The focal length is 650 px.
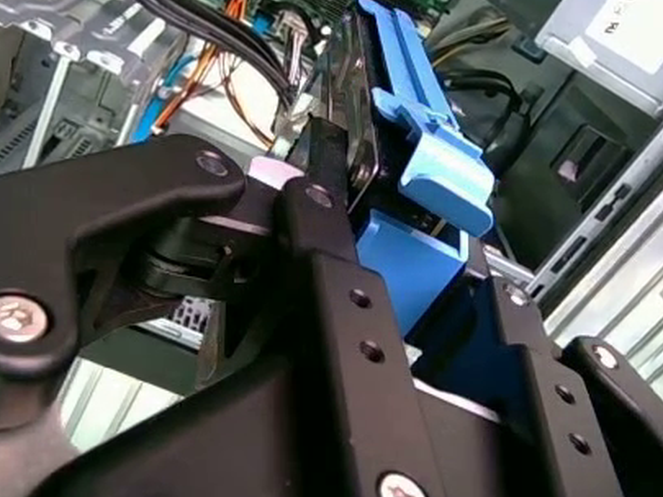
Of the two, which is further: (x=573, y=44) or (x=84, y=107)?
(x=84, y=107)

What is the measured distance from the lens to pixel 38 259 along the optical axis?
0.074 m

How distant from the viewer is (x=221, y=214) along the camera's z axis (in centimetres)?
10.4

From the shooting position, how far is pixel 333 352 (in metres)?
0.078

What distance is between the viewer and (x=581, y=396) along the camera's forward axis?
0.097 metres

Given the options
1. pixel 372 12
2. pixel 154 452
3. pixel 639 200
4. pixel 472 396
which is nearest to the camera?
pixel 154 452

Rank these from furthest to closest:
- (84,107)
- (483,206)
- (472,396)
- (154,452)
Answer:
(84,107), (483,206), (472,396), (154,452)

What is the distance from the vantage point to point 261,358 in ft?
0.275

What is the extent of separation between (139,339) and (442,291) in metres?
0.287

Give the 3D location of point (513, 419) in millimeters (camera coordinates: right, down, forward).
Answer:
(26, 24, 93)

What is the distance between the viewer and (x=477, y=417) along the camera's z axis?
9.2cm

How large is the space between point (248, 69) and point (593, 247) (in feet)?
0.884

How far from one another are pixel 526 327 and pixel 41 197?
8.1cm

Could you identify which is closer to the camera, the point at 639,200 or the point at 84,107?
the point at 639,200

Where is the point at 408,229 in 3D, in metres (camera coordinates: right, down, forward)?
(0.015, -0.004, 0.128)

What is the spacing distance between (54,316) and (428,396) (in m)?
0.050

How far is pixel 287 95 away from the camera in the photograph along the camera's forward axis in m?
0.399

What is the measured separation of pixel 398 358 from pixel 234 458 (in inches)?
1.00

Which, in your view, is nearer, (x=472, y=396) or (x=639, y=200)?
(x=472, y=396)

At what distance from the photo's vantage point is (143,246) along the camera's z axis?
0.330 feet

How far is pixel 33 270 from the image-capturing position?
0.072 meters

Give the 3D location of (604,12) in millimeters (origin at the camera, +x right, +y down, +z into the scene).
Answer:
(127, -110, 298)

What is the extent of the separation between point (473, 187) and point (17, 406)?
94 mm
